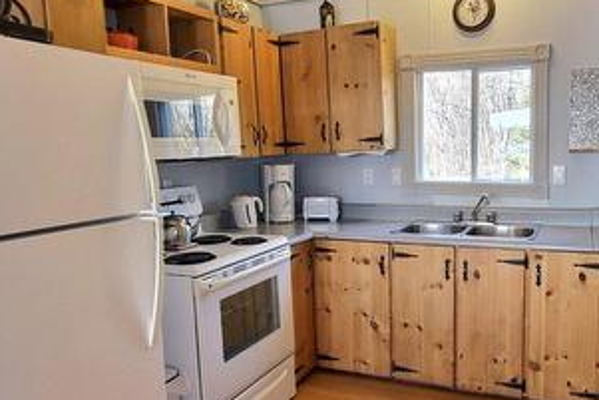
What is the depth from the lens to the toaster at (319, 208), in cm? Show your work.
Opposite edges: (301, 209), (340, 209)
Real size across the view: about 26.2 cm
Apparent size = 340 - 301 = 39 px
Focal length: about 570 px
Depth = focal length * real size / apparent size = 570 * 26.2 / 39 = 382.9 cm
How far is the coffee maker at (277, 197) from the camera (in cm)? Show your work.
Opposite edges: (278, 163), (280, 223)
Real size across the view: about 40.0 cm
Apparent size = sqrt((280 - 278)^2 + (223 - 163)^2) = 60 px
Depth = focal length * real size / apparent size = 570 * 40.0 / 60 = 380.0 cm
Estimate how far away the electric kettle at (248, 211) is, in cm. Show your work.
Opposite edges: (245, 195), (245, 229)
Real size across the view: about 21.1 cm
Apparent size = 229 - 195 = 34 px
Depth = focal length * real size / apparent size = 570 * 21.1 / 34 = 353.7 cm
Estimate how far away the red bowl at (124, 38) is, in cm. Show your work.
Opposite edges: (107, 37), (138, 42)
Real size across the view: about 13.2 cm
Apparent size = sqrt((138 - 107)^2 + (42 - 37)^2) = 31 px
Depth = focal length * real size / apparent size = 570 * 13.2 / 31 = 242.7 cm
